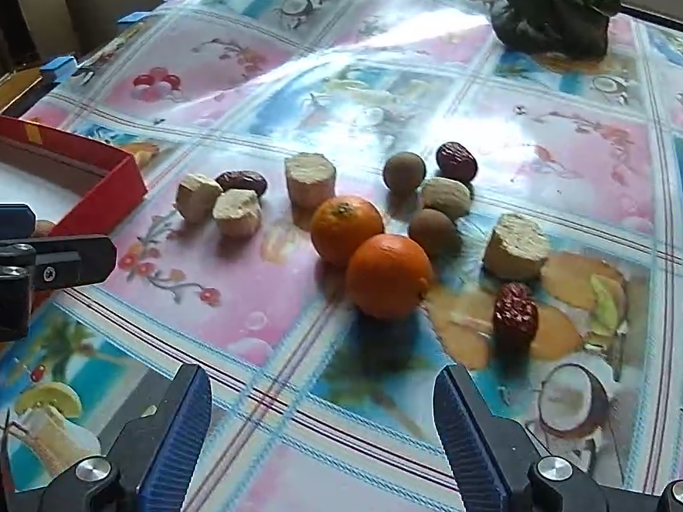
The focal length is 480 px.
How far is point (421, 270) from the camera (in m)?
0.182
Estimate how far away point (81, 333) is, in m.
0.215
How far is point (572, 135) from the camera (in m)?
0.277
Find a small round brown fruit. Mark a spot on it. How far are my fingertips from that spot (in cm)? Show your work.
Where the fingertips would meet: pixel (319, 387), depth ≈ 12.9 cm
Small round brown fruit: pixel (433, 232), depth ≈ 21.1 cm
Ahead = object depth - fingertip depth = 21.1 - 12.9 = 8.2 cm
Right of the fingertips ≈ 5.2 cm
Down from the fingertips ≈ -4.8 cm
Total distance = √(ahead² + right² + down²) = √(8.2² + 5.2² + (-4.8)²) = 10.8 cm
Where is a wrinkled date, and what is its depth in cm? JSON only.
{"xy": [514, 319], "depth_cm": 17.4}
